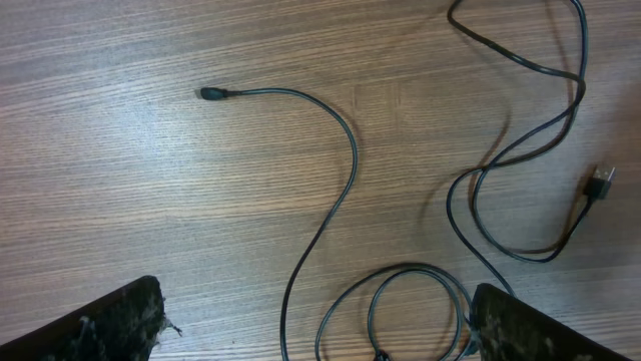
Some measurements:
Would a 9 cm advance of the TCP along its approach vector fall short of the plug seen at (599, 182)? yes
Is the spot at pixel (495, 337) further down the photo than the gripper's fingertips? yes
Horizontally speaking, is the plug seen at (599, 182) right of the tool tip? yes
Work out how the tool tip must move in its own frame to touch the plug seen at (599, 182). right: 24.0 cm; down: 5.1 cm; forward: 18.0 cm
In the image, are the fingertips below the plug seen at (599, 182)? yes
